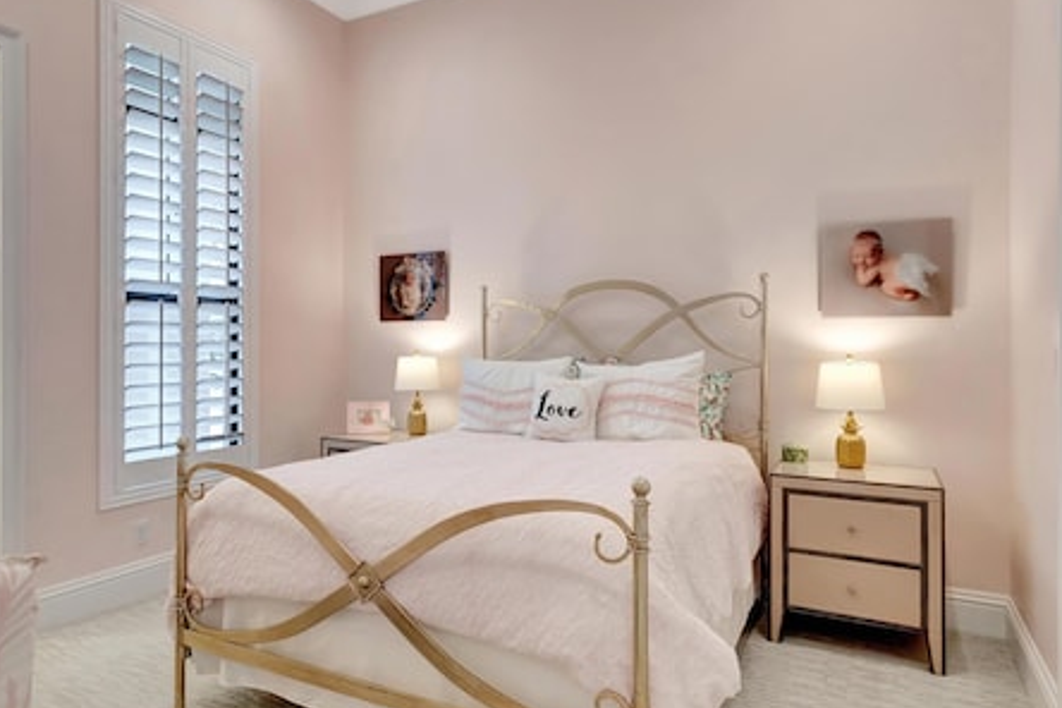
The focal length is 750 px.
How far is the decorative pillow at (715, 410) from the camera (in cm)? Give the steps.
Opposite edges: (717, 371), (708, 439)
Physical span ~ 33.0 cm
Span in the image = sqrt((717 - 708)**2 + (439 - 371)**2) = 69 px
Depth = focal length * physical span / span in the image = 750 * 33.0 / 69 = 358.7 cm
